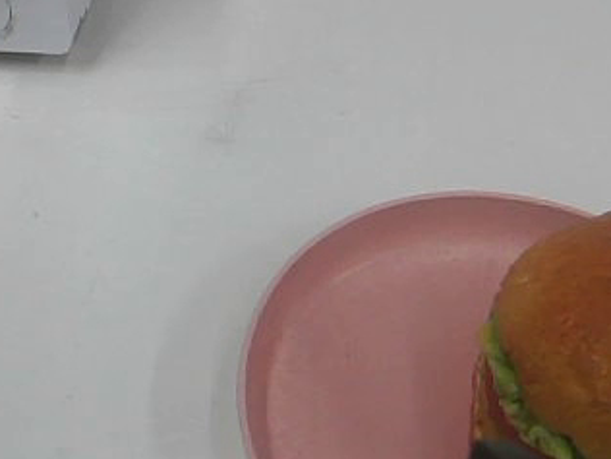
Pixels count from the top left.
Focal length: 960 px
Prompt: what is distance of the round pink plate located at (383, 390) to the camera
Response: 39.2 cm

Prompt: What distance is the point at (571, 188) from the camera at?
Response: 48.4 cm

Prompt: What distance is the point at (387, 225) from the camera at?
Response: 42.7 cm

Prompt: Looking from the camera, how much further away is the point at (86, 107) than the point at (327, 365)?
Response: 11.3 cm

